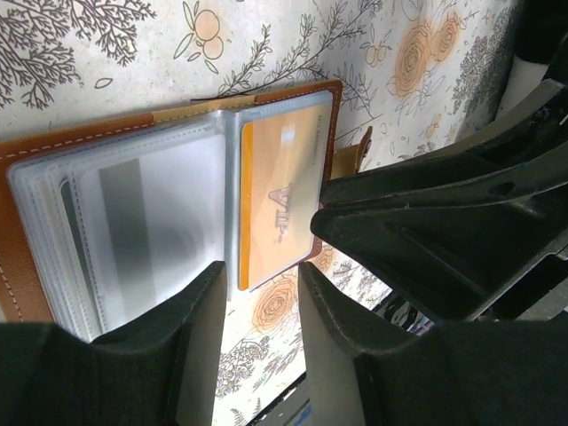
What's the distance from my viewpoint to point column 540, row 65 (cm)?
34.1 cm
Along the viewing direction, how far away is the gold VIP card at column 280, row 192 (cm)?
17.8 cm
Between the greyish card at column 148, row 222 and point column 314, row 81, which is at greater depth?
point column 314, row 81
distance from camera to point column 213, row 166 (cm)?
14.3 cm
How far away from the viewer does point column 508, row 16 sit (cm)?
31.8 cm
